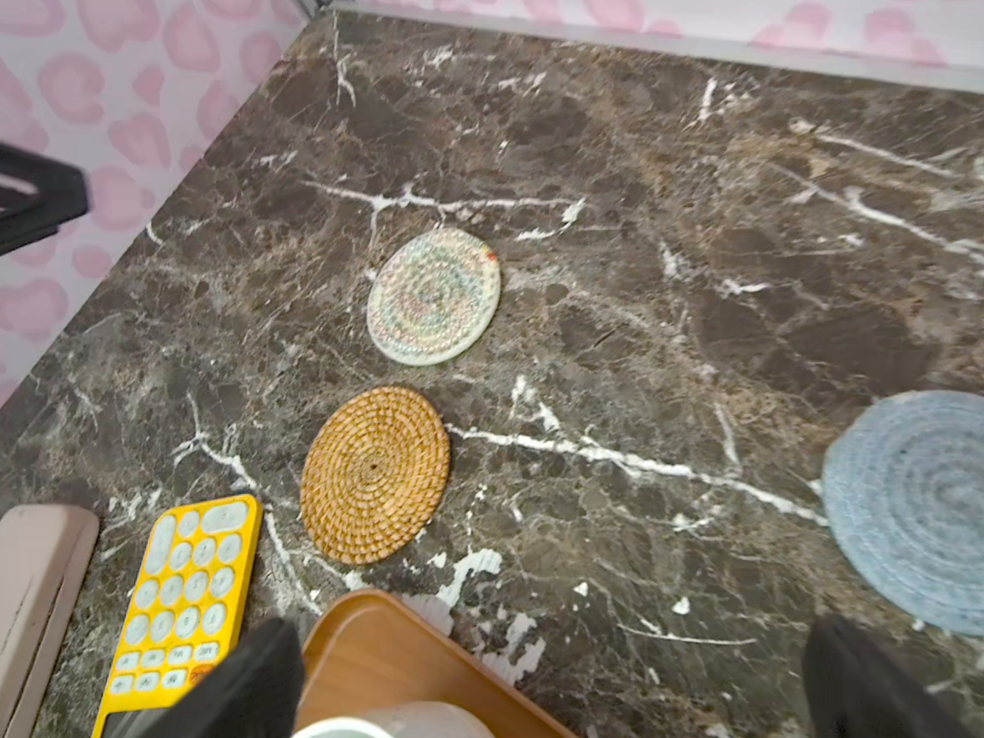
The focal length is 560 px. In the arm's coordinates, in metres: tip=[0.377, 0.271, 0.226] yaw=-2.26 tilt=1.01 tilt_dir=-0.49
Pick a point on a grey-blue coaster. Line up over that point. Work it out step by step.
Grey-blue coaster: pixel (960, 511)
Going straight down, the gripper lands at: (675, 657)
Error right in the image ≈ 0.138 m
Error up in the image ≈ 0.054 m
Image right, in the arm's axes = (cos(yaw), sin(yaw)) = (cos(-2.26), sin(-2.26)) = (-0.636, -0.772)
Image up, in the arm's axes = (-sin(yaw), cos(yaw)) = (0.772, -0.636)
Move = error right × image right + error up × image up = 0.138 × (-0.636, -0.772) + 0.054 × (0.772, -0.636) = (-0.046, -0.141) m
Target = tip + move = (0.377, 0.271) + (-0.046, -0.141) = (0.331, 0.130) m
Length of the move = √((-0.046)² + (-0.141)²) = 0.148 m
Lined up already (within 0.02 m)? 0.148 ≥ 0.02, so no
